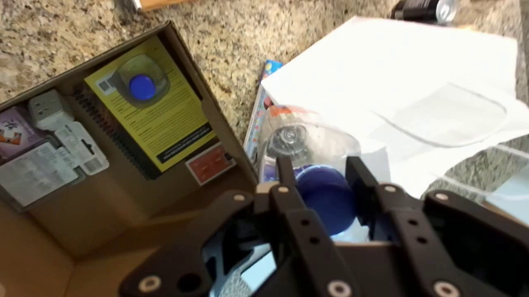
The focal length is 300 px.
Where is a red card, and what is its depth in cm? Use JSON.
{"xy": [210, 162], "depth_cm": 64.3}
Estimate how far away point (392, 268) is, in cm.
8.6
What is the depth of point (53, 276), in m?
0.534
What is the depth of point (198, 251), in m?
0.090
